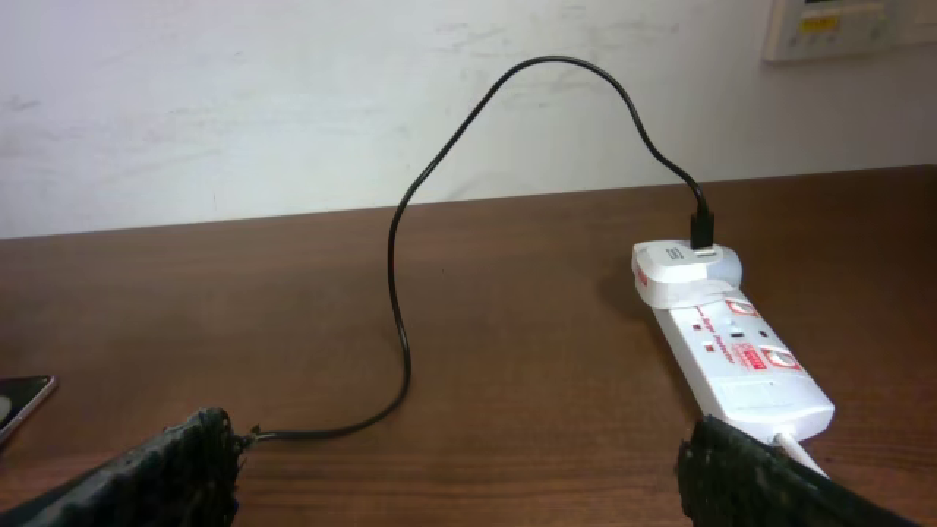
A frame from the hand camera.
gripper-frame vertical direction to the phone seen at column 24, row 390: Down.
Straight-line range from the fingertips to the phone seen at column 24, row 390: 44.9 centimeters.
